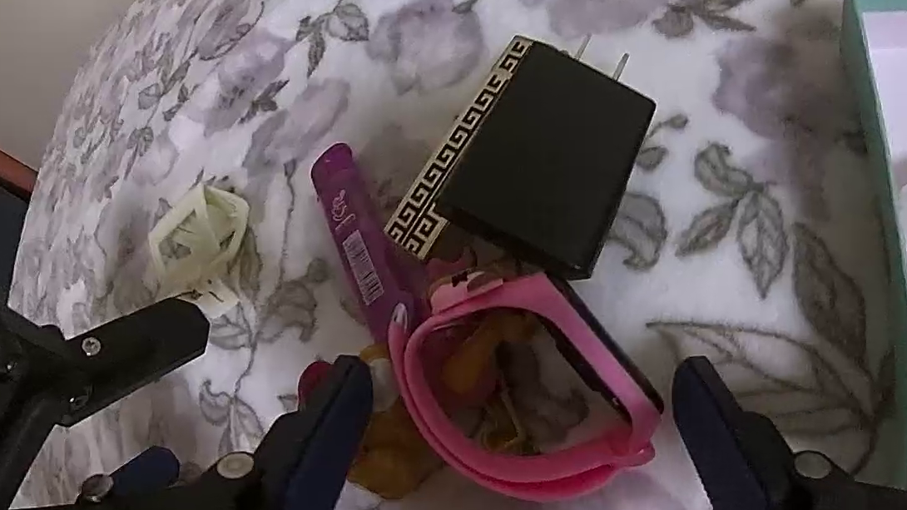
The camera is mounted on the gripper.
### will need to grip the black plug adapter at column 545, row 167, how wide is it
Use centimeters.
Around 3.9cm across.

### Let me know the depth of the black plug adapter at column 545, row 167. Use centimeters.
Somewhere near 12.4cm.

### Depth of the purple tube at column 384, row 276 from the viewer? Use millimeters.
It's 162mm away.

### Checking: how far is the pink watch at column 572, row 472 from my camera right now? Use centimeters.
Close to 11.1cm.

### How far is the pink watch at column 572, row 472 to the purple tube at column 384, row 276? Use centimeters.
roughly 8.7cm

